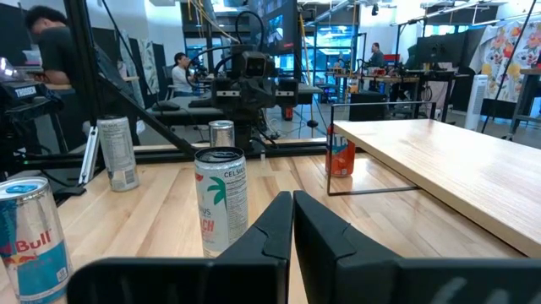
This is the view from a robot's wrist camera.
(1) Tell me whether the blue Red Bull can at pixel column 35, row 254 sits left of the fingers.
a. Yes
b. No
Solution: a. Yes
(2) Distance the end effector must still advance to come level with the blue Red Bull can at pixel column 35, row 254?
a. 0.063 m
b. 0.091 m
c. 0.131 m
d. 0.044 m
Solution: c. 0.131 m
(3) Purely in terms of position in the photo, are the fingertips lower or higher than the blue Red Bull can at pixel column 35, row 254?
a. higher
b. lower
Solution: a. higher
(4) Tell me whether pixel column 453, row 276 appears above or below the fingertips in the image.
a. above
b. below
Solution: b. below
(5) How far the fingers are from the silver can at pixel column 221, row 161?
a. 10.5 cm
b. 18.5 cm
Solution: b. 18.5 cm
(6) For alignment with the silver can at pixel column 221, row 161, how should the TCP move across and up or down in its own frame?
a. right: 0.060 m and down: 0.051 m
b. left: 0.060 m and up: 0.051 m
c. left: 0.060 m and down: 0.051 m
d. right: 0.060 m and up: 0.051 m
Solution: c. left: 0.060 m and down: 0.051 m
